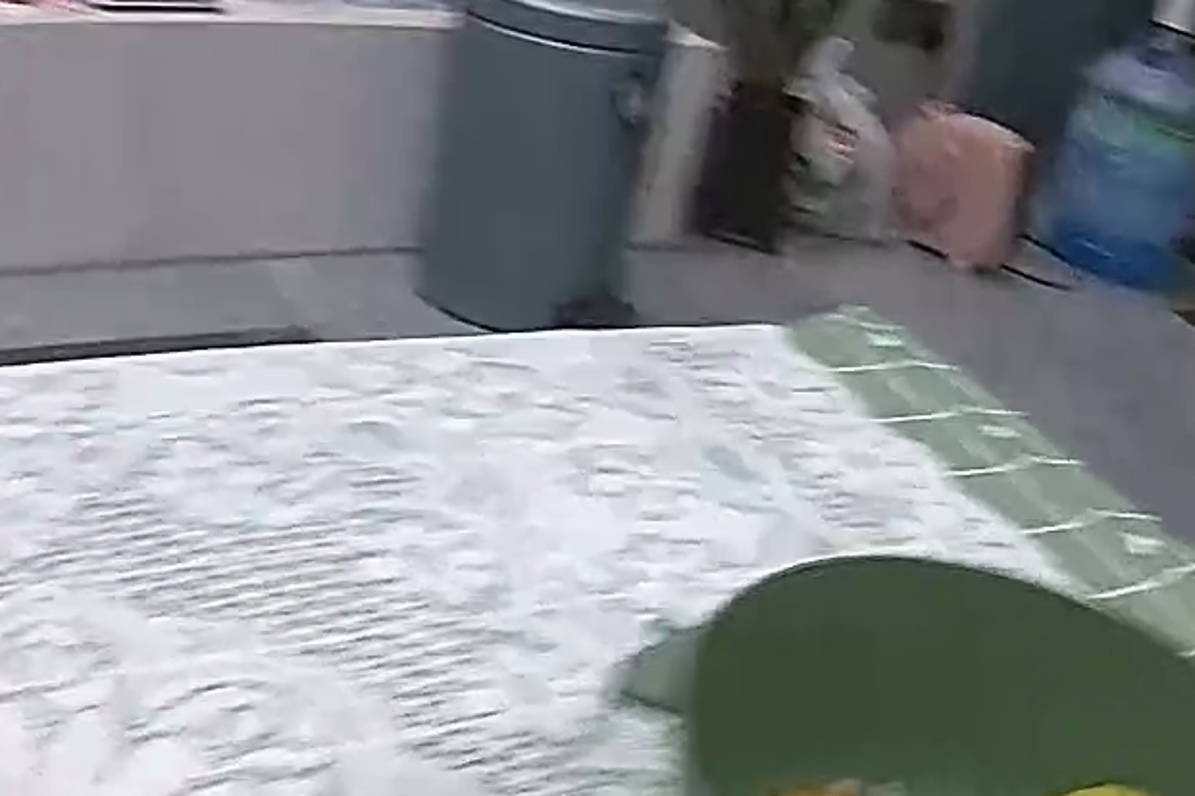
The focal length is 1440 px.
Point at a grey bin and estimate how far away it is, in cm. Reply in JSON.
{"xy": [557, 60], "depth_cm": 150.2}
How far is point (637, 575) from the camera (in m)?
0.526
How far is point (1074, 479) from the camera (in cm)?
65.6
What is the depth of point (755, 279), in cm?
196.7
